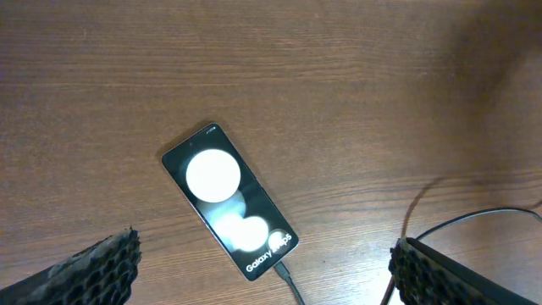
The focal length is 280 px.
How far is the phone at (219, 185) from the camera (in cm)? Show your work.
Real size: about 16.2 cm
Opposite edges: (187, 139), (275, 263)
Size in pixels = sqrt((275 - 187)^2 + (263 - 139)^2) = 152 px
Distance from the camera = focal length * real size / size in pixels = 280 * 16.2 / 152 = 29.8 cm
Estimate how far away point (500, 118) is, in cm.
39.1
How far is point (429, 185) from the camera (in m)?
0.356
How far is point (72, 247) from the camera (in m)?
0.263
